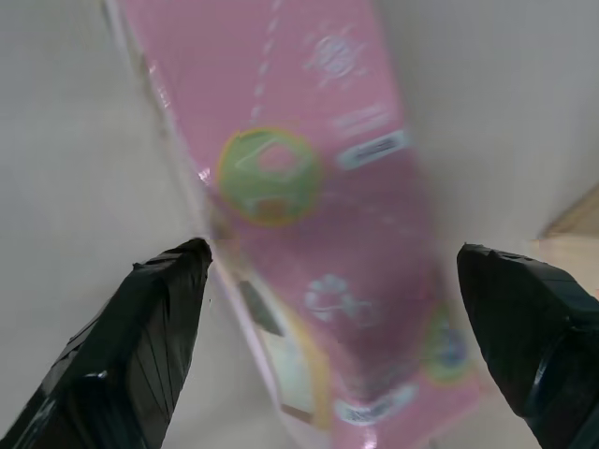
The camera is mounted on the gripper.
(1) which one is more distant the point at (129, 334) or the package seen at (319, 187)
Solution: The package seen at (319, 187).
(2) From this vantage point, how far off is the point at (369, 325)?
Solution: 9.2 centimetres.
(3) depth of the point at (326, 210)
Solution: 8.6 centimetres.
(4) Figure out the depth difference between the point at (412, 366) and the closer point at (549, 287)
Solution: 3.0 centimetres.
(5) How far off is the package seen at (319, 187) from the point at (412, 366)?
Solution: 5.5 centimetres.
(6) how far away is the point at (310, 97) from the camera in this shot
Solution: 8.3 centimetres.
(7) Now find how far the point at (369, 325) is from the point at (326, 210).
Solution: 3.1 centimetres.
